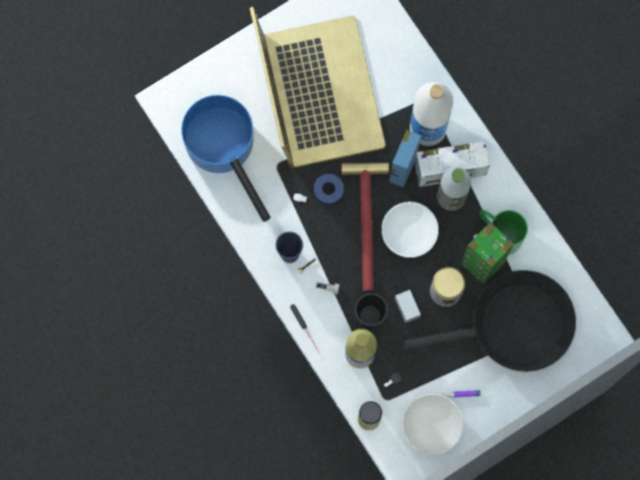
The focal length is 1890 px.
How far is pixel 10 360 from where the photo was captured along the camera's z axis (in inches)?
199.81

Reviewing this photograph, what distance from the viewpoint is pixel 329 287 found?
4424 mm

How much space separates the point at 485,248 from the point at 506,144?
39.76 inches

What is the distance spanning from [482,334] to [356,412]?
1.133 feet

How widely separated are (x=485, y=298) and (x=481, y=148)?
35.1cm

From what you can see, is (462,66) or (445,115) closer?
(445,115)

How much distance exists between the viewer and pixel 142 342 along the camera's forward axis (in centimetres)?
508.7

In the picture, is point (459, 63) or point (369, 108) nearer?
point (369, 108)

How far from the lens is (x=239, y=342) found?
508.8 centimetres

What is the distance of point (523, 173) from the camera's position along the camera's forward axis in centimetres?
519.1

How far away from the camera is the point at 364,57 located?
455.1 cm

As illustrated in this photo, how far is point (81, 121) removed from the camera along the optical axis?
5216 millimetres

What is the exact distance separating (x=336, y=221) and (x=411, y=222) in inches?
6.99

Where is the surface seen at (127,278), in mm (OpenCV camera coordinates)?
(-522, 104, 5124)

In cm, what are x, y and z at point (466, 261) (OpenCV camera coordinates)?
(34.1, 5.0, 439.5)

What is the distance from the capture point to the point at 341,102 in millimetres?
4527
